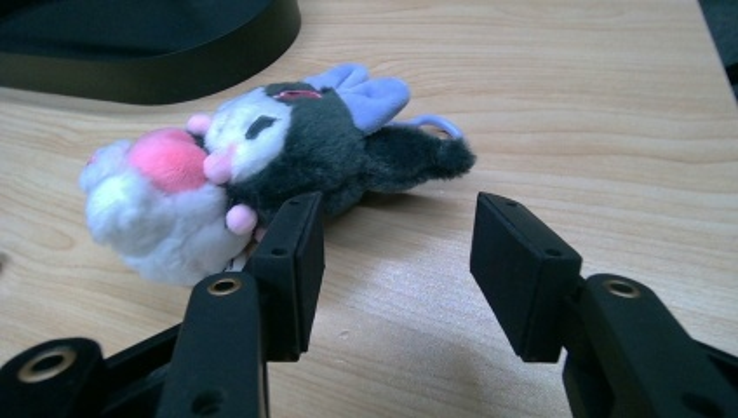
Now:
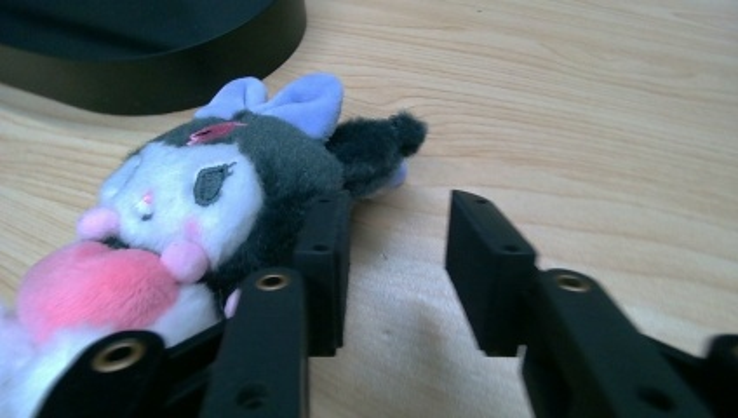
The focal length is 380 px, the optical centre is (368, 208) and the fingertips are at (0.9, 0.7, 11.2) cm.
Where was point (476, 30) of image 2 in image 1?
[439, 6]
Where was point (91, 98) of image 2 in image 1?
[140, 94]
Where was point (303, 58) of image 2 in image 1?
[300, 46]
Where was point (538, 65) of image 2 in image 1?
[494, 24]
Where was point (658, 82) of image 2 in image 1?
[594, 22]
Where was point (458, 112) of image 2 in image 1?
[427, 66]
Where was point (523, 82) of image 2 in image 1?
[481, 38]
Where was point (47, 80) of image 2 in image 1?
[106, 85]
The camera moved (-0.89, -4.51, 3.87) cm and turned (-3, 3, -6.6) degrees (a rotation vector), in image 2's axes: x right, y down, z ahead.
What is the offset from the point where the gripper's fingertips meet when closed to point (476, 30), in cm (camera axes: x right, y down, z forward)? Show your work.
Same point in image 1: (439, 6)
Lens distortion: small
With the camera's turn undone = (439, 6) rotated by (3, -3, 6.6) degrees = (445, -9)
Shift in y = -9 − 30 = -39 px
Pixels from centre = -9 − 208 = -217 px
Depth = (focal length × move down − pixels from centre × move ahead) / shift = (380 × (-4.51) − (-217) × 3.87) / (-39) = (-1713.8 − (-839.79)) / (-39) = -874.01 / (-39) = 22.4 cm
Right of the camera = (x − centre x) × depth / focal length = (476 − 368) × 22.4 / 380 = 6.4 cm
Down from the camera = (y − centre y) × depth / focal length = (30 − 208) × 22.4 / 380 = -10.5 cm
From the fingertips = (right, down, depth) − fingertips = (6.4, -10.5, 22.4) − (0.9, 0.7, 11.2) = (5.5, -11.2, 11.2) cm
Between the fingers? no
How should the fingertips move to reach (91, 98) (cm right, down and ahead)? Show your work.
Same point in image 1: (140, 94)
Lens distortion: small
With the camera's turn undone = (140, 94) rotated by (3, -3, 6.6) degrees = (124, 40)
Shift in y = 40 − 98 = -58 px
Pixels from centre = 40 − 208 = -168 px
Depth = (focal length × move down − pixels from centre × move ahead) / shift = (380 × (-4.51) − (-168) × 3.87) / (-58) = (-1713.8 − (-650.16)) / (-58) = -1063.64 / (-58) = 18.3 cm
Right of the camera ≈ -13.5 cm
Down from the camera ≈ -5.4 cm
From the fingertips = (right, down, depth) − fingertips = (-13.5, -5.4, 18.3) − (0.9, 0.7, 11.2) = (-14.4, -6.1, 7.1) cm
Between the fingers? no
